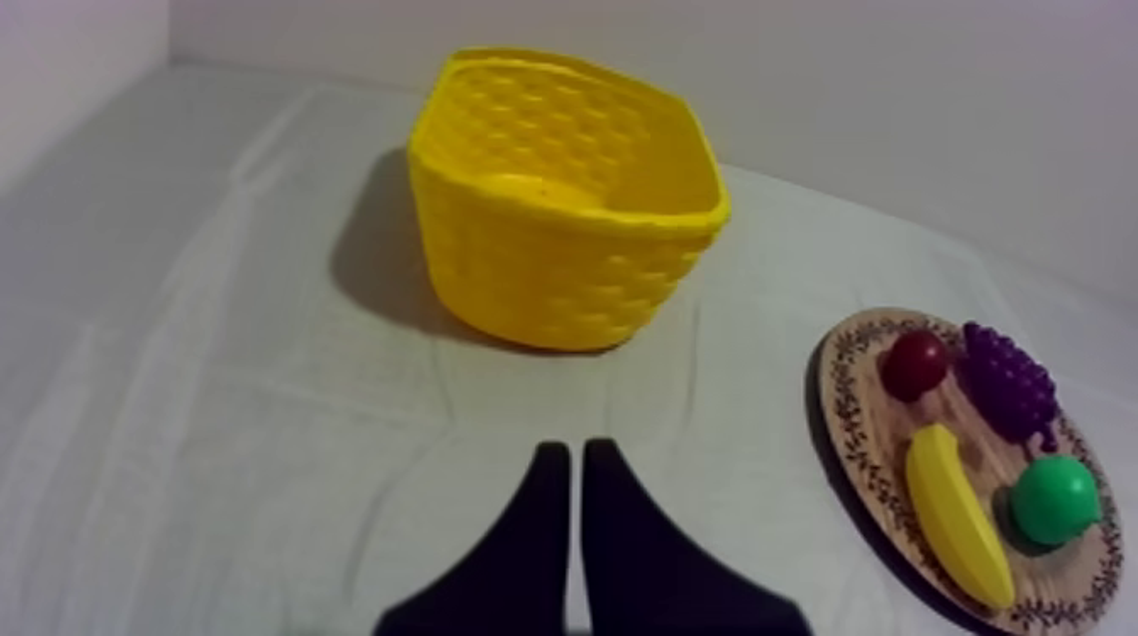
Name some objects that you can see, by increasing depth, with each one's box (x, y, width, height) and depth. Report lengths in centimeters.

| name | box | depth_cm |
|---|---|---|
| yellow toy banana | [906, 423, 108, 186] | 32.9 |
| round wooden plate | [818, 310, 305, 326] | 33.8 |
| green toy fruit | [1011, 455, 90, 90] | 34.8 |
| red toy fruit | [881, 330, 69, 73] | 44.7 |
| purple toy grapes | [962, 321, 96, 132] | 45.1 |
| yellow plastic basket | [408, 49, 320, 301] | 54.8 |

